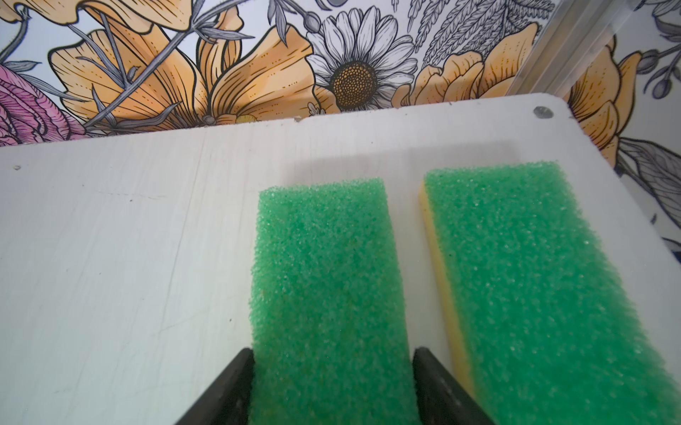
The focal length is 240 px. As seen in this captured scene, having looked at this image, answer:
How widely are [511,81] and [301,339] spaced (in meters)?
0.36

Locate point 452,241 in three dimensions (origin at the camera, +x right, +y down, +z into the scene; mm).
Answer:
(55, 8, 110)

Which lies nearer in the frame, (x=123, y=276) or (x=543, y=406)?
(x=543, y=406)

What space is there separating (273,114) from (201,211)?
0.606ft

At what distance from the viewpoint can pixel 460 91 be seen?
29.3cm

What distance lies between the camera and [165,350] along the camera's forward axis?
11.7cm

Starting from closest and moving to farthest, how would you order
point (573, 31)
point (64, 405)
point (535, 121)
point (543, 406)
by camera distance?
point (543, 406) < point (64, 405) < point (535, 121) < point (573, 31)

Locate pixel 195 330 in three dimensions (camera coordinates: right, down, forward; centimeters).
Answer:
(-7.0, 5.1, 12.0)

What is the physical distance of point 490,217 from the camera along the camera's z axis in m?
0.11

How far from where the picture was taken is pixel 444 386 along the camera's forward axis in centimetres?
7.2

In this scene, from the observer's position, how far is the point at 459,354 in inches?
3.92

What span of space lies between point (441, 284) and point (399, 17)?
237 mm

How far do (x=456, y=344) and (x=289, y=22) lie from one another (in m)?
0.27

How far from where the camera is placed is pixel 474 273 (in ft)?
0.34

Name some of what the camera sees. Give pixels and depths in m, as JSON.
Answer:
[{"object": "green-topped sponge", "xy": [324, 265], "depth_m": 0.106}]

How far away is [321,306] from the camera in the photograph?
98 mm

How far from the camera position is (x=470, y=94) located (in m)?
0.30

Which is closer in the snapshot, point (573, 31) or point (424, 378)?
point (424, 378)
